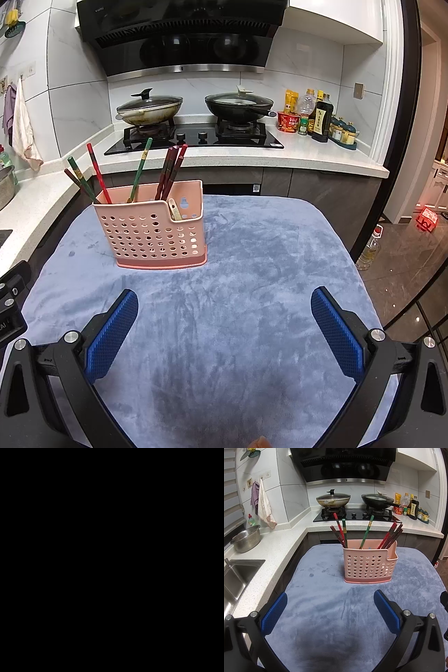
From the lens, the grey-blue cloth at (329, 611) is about 29.6 cm away.
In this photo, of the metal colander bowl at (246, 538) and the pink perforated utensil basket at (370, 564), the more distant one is the metal colander bowl.
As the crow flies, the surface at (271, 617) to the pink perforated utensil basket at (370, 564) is 30.4 cm.
